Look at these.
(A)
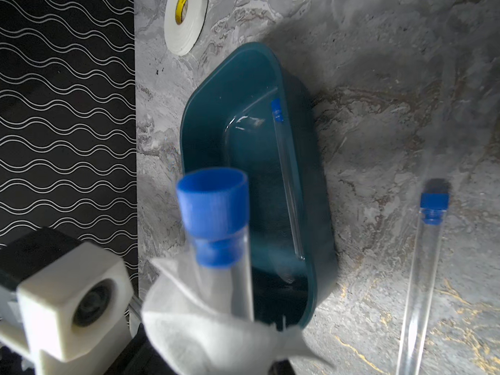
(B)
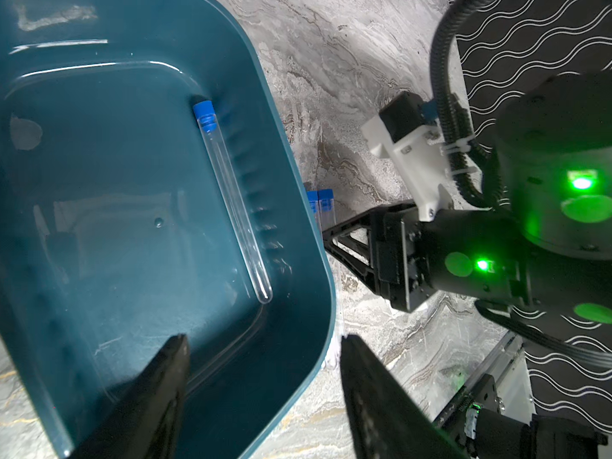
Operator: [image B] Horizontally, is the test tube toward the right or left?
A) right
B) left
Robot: B
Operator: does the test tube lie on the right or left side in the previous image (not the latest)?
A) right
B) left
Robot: A
